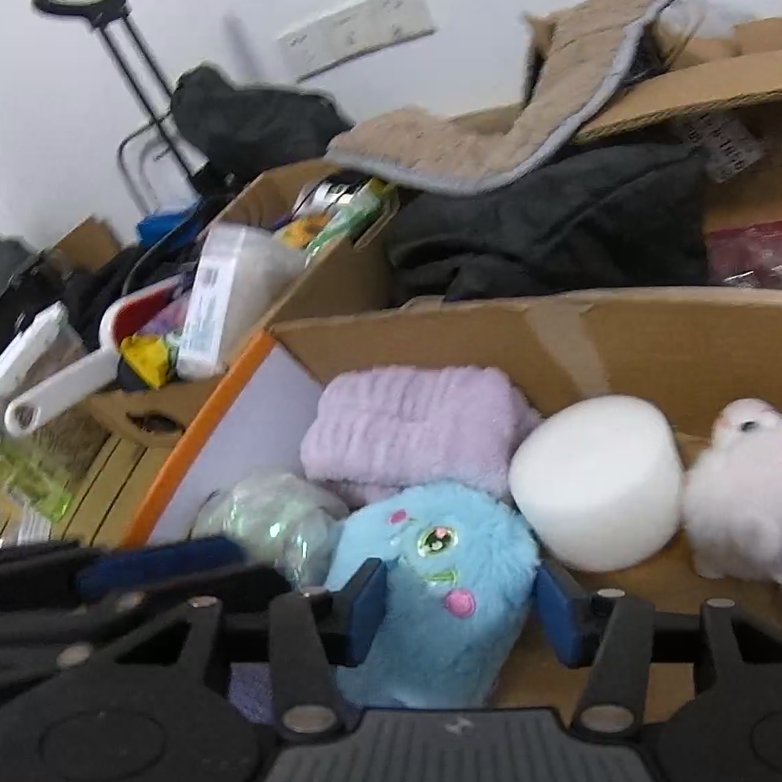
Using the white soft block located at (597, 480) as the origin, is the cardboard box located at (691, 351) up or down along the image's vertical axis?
up
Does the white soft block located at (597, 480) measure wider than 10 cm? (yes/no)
No.
